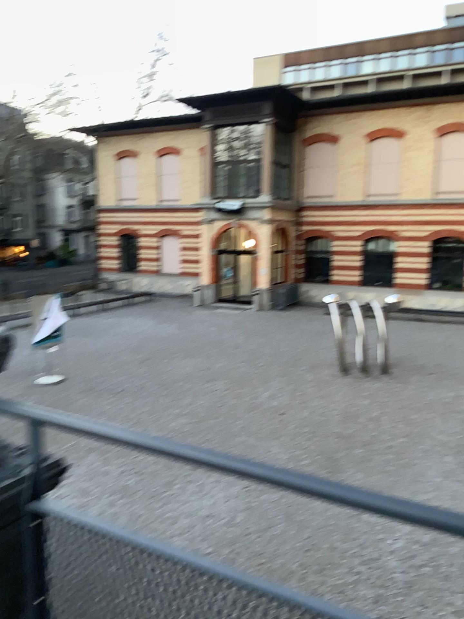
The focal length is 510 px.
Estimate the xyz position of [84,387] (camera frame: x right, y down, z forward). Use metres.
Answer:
(-0.36, 0.20, 1.24)

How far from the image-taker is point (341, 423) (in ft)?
3.25

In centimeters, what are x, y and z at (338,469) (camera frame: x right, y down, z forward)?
(18, 27, 84)

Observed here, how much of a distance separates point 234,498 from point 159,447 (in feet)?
0.56

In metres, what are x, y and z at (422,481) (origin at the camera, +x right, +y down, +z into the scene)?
(0.30, 0.28, 0.79)

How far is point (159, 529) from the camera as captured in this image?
1.05 m

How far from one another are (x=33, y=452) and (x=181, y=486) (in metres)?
0.57

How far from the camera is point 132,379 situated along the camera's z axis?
4.23 feet

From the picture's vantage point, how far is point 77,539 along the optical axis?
108 centimetres

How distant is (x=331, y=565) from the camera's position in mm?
852

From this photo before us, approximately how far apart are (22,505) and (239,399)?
66 cm

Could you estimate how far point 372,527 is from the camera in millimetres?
798

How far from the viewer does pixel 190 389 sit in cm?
119

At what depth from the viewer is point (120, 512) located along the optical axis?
3.66 feet

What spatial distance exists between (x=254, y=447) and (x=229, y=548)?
21 centimetres

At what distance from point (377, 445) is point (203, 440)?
1.04 feet

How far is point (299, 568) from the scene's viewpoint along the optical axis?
0.89m
